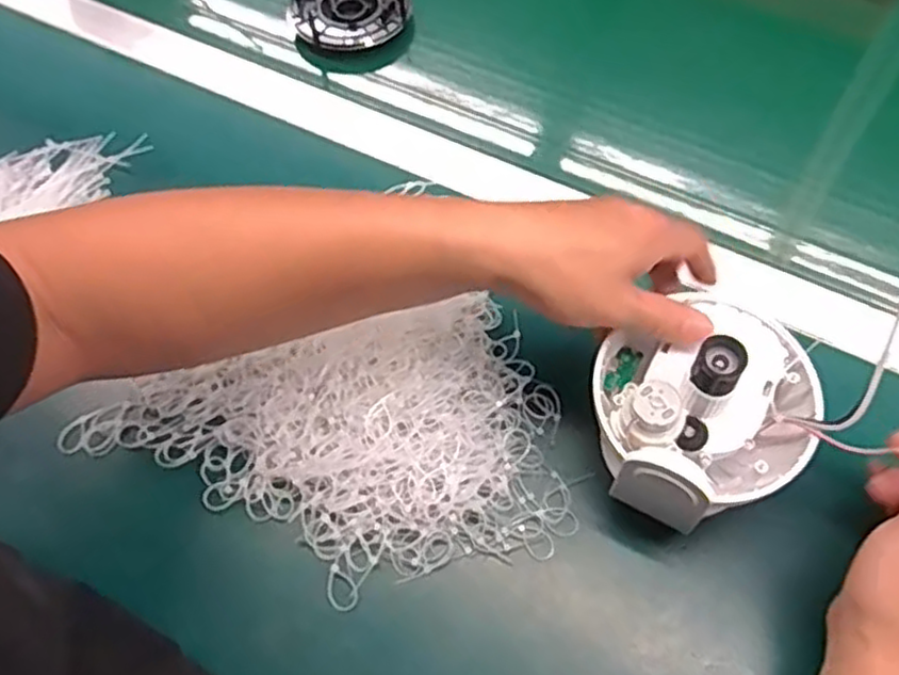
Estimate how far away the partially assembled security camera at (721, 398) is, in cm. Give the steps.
Endpoints: (688, 290), (688, 534)
True size ~ 12.9 cm
Size in the image = 534 - 290 = 244 px
Focal length ~ 760 px
Depth = focal length * true size / size in the image = 760 * 12.9 / 244 = 40.2 cm
